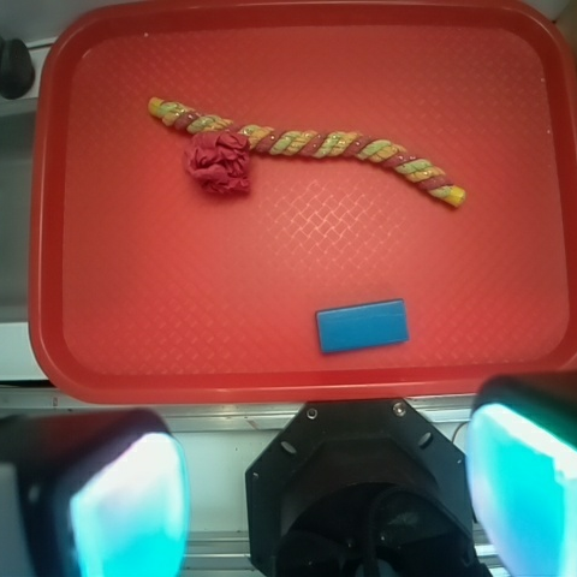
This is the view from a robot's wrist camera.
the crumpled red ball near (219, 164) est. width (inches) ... 1.6
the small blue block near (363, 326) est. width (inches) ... 1.1
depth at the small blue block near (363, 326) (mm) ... 276
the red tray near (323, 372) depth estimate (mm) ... 284
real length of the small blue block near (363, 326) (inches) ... 2.4
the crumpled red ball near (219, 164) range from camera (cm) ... 25.8
